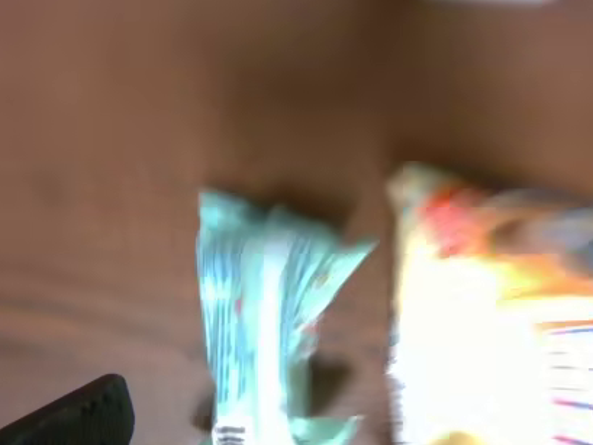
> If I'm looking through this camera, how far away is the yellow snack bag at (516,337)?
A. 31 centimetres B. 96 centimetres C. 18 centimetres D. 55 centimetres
C.
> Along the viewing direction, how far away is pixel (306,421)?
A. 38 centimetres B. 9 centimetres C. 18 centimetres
C.
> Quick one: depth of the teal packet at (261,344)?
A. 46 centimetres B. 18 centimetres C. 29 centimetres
B.
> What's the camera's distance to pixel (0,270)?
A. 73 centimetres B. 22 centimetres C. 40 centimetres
B.
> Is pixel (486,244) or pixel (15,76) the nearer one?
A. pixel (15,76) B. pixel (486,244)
B.
